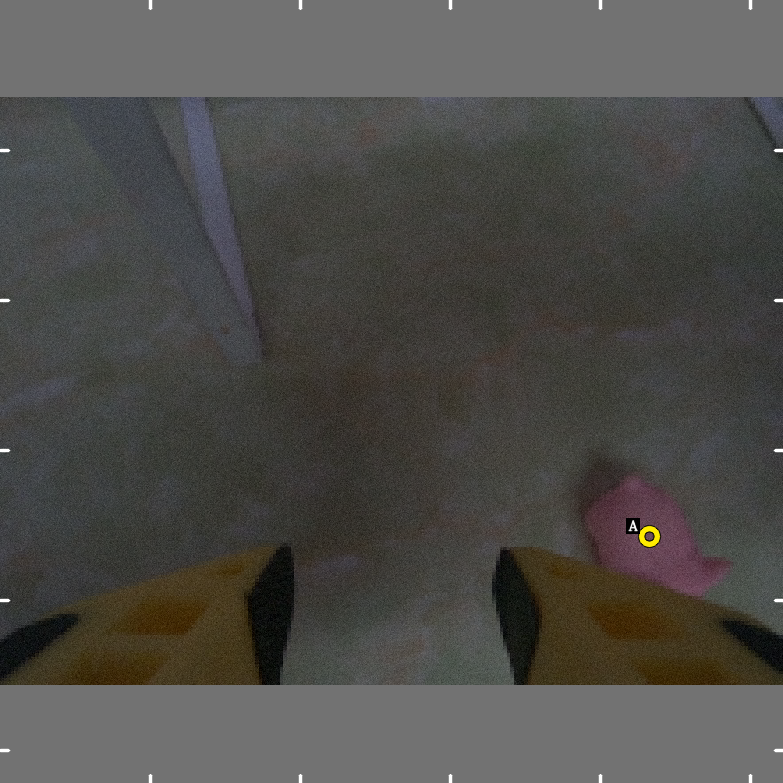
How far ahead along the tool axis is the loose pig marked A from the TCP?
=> Something like 4.4 centimeters.
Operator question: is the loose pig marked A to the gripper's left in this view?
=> No
